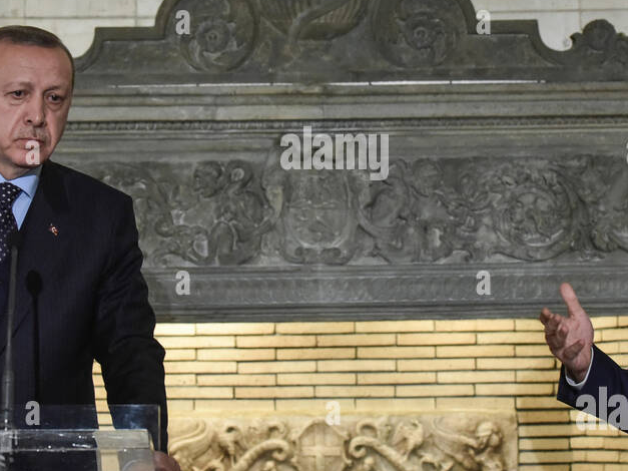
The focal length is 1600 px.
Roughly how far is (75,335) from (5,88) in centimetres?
48

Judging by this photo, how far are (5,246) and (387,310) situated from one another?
2.63m

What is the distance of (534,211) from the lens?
5.38m

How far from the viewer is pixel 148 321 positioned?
2987 millimetres

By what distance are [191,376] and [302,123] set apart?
984mm

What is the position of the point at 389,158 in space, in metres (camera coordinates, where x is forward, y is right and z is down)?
(5.38, 0.25, -0.26)

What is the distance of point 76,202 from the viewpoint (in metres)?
2.99

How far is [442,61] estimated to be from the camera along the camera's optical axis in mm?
5444

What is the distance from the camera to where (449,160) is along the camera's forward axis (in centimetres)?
540

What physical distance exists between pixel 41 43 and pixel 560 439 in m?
3.17

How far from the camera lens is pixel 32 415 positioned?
245 centimetres

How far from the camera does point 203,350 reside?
5.60m

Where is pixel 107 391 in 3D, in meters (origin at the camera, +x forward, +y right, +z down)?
(2.86, -0.37, 0.28)

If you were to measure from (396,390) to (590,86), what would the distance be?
4.13 ft

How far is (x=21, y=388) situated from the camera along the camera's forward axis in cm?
283

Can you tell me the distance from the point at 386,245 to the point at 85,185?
2427mm

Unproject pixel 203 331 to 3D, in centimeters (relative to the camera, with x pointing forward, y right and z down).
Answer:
(559, -38, 33)

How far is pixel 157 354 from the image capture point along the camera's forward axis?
2.92m
